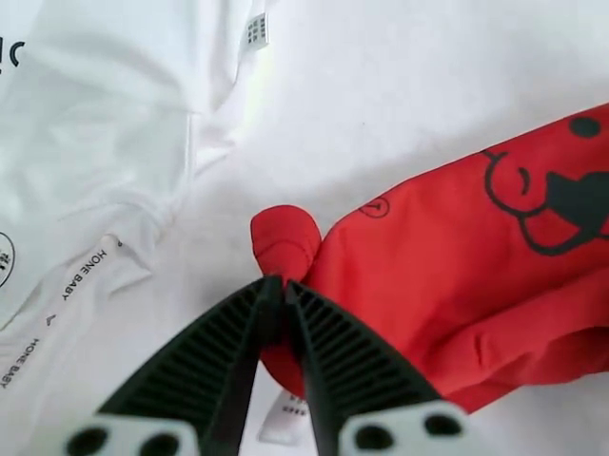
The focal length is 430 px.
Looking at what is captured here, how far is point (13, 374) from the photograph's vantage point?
0.195 metres

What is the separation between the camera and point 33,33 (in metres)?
0.203

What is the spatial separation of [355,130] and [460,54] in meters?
0.061

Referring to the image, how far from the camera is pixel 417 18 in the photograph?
20.7 cm

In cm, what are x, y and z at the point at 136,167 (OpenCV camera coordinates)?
(-7.6, -2.7, 19.6)

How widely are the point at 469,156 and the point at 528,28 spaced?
7.4 cm

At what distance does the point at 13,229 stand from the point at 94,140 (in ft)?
0.173

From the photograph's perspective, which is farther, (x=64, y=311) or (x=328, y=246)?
(x=64, y=311)

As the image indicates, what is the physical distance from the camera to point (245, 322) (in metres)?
0.111

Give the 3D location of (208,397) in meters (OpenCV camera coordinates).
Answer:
(-0.019, 0.034, 0.086)

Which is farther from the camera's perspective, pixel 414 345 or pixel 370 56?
pixel 370 56

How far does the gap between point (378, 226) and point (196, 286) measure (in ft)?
0.294

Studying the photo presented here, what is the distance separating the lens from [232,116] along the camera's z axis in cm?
19.7

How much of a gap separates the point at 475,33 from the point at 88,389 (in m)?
0.246

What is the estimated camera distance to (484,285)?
17.6 centimetres

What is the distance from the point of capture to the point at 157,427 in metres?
0.074

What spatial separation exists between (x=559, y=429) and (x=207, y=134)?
0.198m

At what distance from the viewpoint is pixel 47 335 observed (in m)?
0.197

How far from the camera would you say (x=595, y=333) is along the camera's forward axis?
164 mm

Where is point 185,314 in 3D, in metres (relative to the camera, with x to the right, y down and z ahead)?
(-0.056, 0.041, 0.200)
